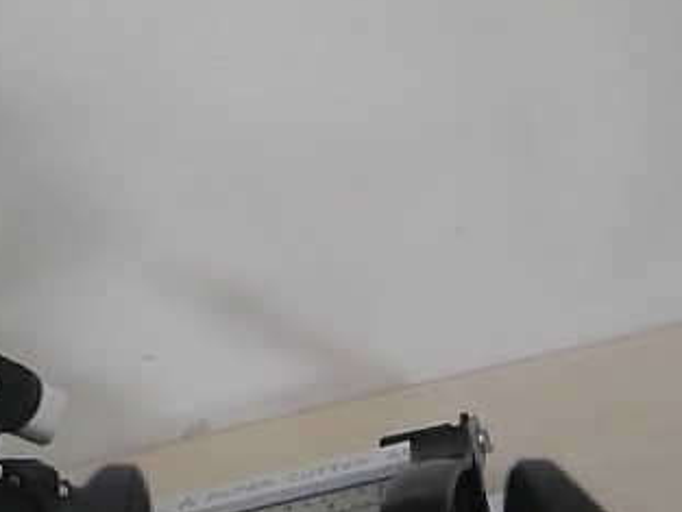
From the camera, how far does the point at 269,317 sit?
688 millimetres

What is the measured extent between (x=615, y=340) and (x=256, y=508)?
0.263m

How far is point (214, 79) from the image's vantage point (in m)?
0.618

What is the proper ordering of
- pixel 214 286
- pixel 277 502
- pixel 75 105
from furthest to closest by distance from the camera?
pixel 214 286, pixel 75 105, pixel 277 502

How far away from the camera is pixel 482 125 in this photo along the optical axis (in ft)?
2.050

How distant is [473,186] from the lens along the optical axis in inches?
25.26

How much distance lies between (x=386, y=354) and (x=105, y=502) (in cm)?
59.6

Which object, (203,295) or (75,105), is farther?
(203,295)

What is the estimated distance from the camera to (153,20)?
1.981 ft

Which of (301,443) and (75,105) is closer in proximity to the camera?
(75,105)

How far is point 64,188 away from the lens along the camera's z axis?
0.653 metres

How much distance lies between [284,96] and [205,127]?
0.051 metres

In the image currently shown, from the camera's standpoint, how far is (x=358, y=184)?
2.112 feet

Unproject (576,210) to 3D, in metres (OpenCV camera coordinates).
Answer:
(0.141, -0.028, 0.646)

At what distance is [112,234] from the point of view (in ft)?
2.186

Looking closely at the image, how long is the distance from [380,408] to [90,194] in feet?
0.752

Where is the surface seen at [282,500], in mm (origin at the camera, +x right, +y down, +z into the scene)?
(-31, 128, 564)

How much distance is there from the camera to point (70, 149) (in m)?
0.641

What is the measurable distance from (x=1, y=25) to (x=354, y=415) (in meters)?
0.323

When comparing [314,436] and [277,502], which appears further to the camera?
[314,436]

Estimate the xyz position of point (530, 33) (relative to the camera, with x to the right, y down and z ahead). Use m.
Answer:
(0.106, -0.124, 0.599)

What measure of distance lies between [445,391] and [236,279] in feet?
0.502

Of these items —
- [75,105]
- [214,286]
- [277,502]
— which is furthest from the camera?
[214,286]
